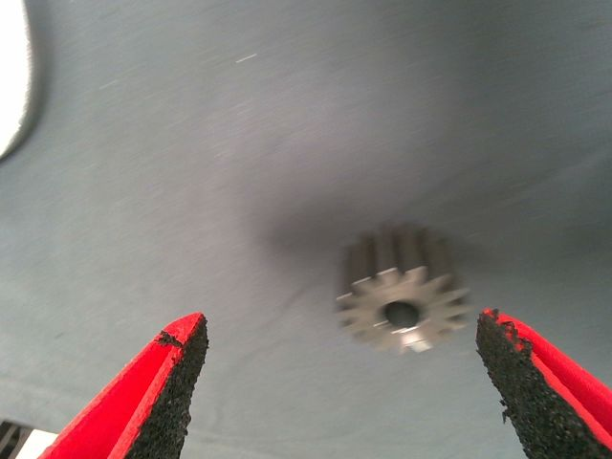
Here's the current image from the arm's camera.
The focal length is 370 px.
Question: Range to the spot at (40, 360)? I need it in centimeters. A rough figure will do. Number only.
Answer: 20

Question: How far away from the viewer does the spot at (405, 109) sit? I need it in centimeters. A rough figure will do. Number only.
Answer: 10

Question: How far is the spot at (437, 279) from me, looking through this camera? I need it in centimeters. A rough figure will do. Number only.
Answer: 12

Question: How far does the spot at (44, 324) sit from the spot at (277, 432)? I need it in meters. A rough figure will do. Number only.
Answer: 0.15

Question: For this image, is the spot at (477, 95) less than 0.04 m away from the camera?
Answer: No

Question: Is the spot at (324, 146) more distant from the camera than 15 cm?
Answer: No

